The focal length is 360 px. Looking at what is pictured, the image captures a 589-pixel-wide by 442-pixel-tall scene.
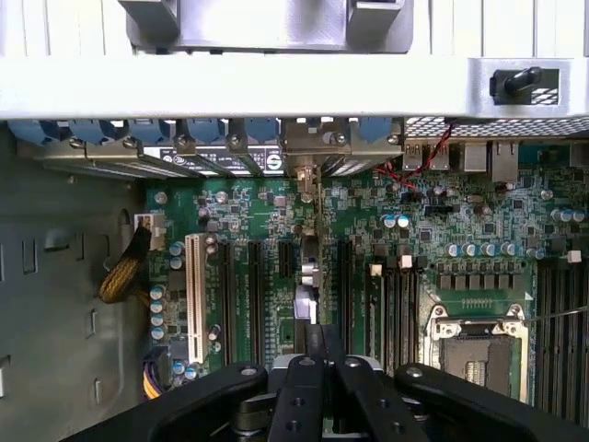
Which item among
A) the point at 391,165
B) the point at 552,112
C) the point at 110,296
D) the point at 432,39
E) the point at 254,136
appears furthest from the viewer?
the point at 432,39

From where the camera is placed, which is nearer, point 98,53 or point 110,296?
point 110,296

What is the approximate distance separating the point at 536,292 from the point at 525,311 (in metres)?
0.016

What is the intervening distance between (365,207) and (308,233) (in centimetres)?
4.5

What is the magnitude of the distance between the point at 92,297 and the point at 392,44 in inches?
10.16

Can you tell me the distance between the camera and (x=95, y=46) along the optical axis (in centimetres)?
25.7

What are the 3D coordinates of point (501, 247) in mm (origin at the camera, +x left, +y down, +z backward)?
(-146, 16, -253)

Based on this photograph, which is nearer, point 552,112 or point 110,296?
point 552,112

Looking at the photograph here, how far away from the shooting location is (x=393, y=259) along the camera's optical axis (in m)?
0.235

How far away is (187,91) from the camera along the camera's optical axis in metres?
0.096

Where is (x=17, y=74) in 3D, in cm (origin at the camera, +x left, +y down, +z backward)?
(7.3, -4.0, -9.4)

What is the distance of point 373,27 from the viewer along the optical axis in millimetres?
242

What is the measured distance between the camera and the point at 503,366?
257 millimetres

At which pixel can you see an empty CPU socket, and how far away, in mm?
(479, 354), 255 mm

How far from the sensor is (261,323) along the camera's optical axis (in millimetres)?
252

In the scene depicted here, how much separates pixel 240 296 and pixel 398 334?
11.4 cm

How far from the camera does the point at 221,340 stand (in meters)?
0.251

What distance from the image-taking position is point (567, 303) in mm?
255

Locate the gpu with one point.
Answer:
(309,275)
